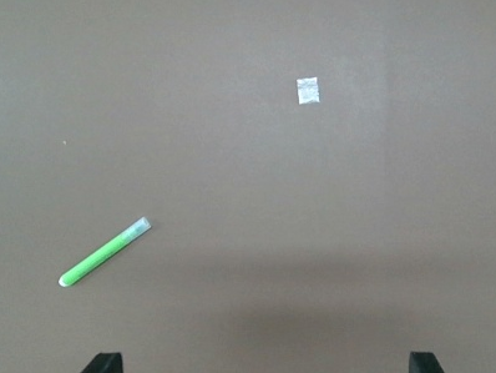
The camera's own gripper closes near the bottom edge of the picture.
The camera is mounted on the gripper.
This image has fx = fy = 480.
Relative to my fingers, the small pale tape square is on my right.
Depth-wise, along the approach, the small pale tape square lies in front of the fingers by 0.420 m.
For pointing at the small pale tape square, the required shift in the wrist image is up.
